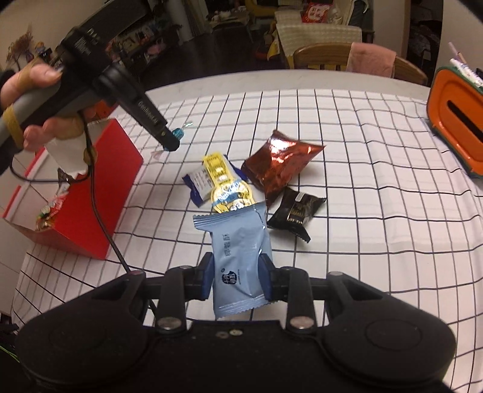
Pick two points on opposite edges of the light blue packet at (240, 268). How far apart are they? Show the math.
Physical size: about 6.5 cm
Edge pixels: (229, 211), (248, 309)
Size in the image = sqrt((248 - 229)^2 + (309 - 211)^2) = 100 px
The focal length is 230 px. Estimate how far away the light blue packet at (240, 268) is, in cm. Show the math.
Distance = focal length * physical size / size in the image = 230 * 6.5 / 100 = 14.9 cm
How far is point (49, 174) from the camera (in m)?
0.400
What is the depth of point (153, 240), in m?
0.294
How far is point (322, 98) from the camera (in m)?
0.394
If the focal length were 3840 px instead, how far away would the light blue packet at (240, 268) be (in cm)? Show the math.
Distance = focal length * physical size / size in the image = 3840 * 6.5 / 100 = 249.6 cm
